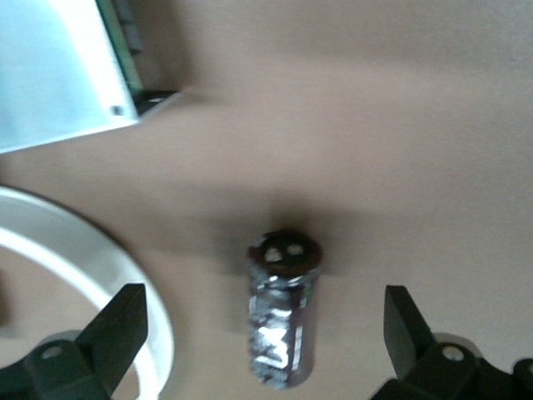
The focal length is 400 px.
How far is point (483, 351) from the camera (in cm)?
18.9
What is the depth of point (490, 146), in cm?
15.1
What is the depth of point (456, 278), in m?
0.175
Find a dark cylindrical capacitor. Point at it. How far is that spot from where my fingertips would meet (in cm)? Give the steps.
Where the fingertips would meet: at (265, 307), depth: about 16.4 cm
Dark cylindrical capacitor: at (285, 258), depth: about 15.6 cm
Forward = object depth - fingertip depth = 15.6 - 16.4 = -0.8 cm
Right of the fingertips: about 0.8 cm
Down from the fingertips: about -2.2 cm
Distance = sqrt(forward^2 + right^2 + down^2) = sqrt((-0.8)^2 + 0.8^2 + (-2.2)^2) = 2.5 cm
